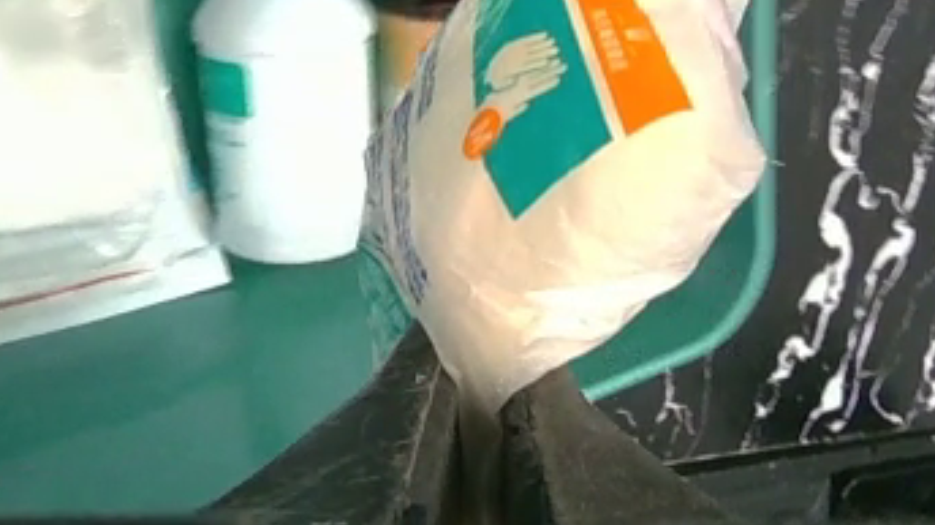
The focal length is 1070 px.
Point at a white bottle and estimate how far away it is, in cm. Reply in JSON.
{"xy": [281, 25], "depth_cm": 26.3}
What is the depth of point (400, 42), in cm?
28.8
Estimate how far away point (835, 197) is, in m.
0.45
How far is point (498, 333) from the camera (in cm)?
11.3
